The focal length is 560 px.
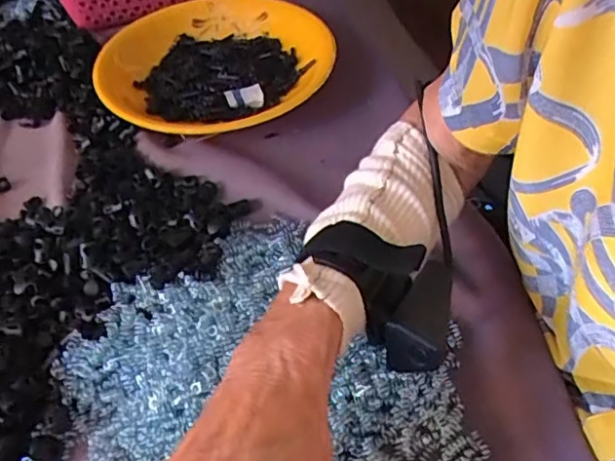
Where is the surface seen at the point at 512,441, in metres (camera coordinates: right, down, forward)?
(0.128, 0.131, 0.349)

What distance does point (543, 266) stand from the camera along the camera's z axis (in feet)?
1.141

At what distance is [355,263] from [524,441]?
0.535ft

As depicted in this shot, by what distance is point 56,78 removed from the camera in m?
0.605

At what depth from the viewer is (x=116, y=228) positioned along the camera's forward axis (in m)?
0.461

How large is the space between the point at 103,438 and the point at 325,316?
188mm

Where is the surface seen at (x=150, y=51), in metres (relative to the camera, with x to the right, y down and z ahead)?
(-0.175, -0.200, 0.634)

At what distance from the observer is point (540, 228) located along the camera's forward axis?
1.091 feet

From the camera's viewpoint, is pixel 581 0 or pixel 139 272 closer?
pixel 581 0

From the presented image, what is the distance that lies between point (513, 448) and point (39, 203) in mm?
439

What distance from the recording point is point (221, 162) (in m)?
0.530

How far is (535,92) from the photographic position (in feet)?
0.891

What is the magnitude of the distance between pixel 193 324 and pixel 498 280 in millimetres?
222

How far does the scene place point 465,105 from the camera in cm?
31.7

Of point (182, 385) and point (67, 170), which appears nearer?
point (182, 385)

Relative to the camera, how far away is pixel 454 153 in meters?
0.356

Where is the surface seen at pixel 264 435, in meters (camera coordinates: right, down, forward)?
(-0.017, 0.083, 0.230)

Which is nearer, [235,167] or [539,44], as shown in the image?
[539,44]

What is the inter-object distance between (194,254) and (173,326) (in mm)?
68

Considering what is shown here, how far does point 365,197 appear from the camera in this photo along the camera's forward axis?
1.109 ft

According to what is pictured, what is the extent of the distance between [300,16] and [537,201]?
0.404 meters

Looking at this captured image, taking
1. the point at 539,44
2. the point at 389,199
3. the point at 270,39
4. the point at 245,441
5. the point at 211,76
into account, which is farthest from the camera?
the point at 270,39

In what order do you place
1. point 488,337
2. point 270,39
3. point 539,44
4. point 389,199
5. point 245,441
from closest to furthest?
point 245,441 < point 539,44 < point 389,199 < point 488,337 < point 270,39
